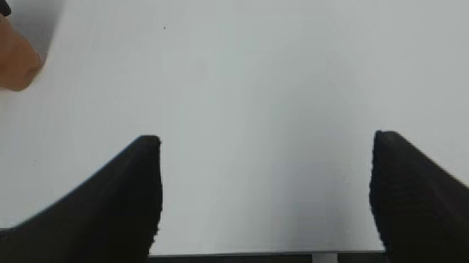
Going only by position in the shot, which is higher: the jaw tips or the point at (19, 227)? the jaw tips
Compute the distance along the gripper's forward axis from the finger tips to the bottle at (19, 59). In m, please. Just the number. 0.285
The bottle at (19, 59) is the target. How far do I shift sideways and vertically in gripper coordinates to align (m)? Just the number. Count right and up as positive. [-0.236, -0.079]
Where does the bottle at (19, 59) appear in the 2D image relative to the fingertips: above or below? above
